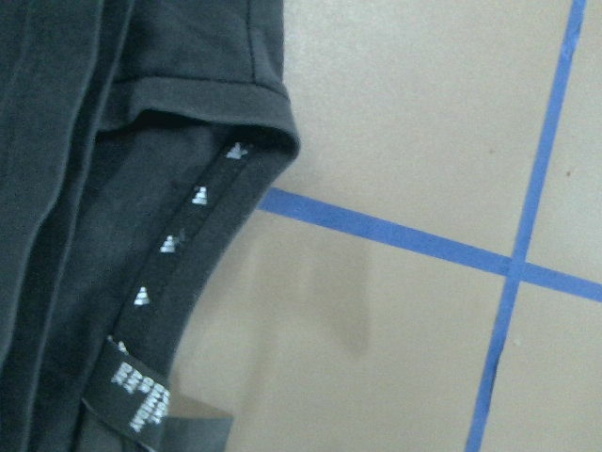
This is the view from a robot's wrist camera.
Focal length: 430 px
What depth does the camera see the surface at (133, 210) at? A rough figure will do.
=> 0.15 metres
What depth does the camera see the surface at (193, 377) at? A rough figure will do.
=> 0.16 metres
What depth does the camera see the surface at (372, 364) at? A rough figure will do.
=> 0.19 metres
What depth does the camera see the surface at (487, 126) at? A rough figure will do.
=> 0.21 metres
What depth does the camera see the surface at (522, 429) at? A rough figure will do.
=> 0.23 metres
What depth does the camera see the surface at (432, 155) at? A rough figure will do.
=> 0.20 metres
